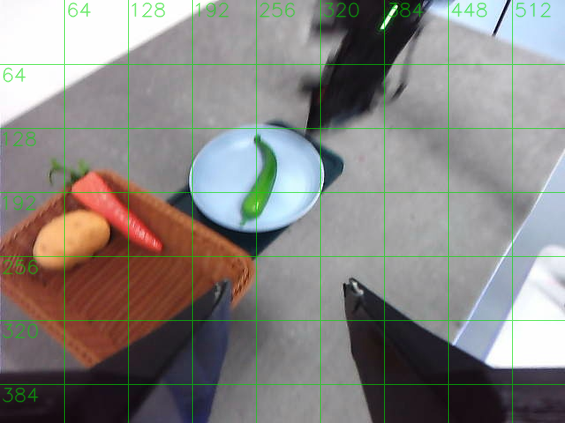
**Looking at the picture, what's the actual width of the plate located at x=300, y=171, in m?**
0.203

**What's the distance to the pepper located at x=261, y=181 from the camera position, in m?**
0.589

